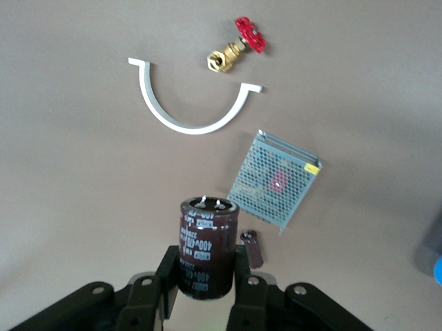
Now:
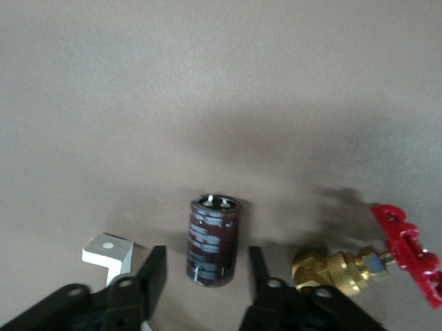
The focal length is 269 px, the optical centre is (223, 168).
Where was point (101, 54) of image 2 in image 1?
out of view
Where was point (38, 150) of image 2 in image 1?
[105, 22]
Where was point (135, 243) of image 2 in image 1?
[150, 62]
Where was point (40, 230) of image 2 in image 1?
[108, 63]
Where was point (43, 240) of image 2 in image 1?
[110, 68]
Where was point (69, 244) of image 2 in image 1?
[121, 68]
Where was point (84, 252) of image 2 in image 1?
[129, 59]
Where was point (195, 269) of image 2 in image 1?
moved
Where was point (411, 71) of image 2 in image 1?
out of view
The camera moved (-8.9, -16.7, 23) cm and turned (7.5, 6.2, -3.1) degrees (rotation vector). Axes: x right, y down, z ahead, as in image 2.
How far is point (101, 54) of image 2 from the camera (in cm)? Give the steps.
Same point in image 1: out of view, so can't triangulate
Depth by eye ≈ 15.9 cm
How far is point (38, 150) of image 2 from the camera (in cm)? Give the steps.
Same point in image 1: (105, 22)
Lens distortion: small
Corrected for the turn = (105, 22) rotated by (-7.5, -6.2, 3.1) degrees = (84, 52)
Parallax in y = 52 - 150 = -98 px
Pixels from centre = 52 - 168 = -116 px
Depth = (focal length * move down - pixels from centre * move ahead) / parallax = (269 * (-16.7) - (-116) * 23) / (-98) = (-4492.3 - (-2668)) / (-98) = -1824.3 / (-98) = 18.6 cm
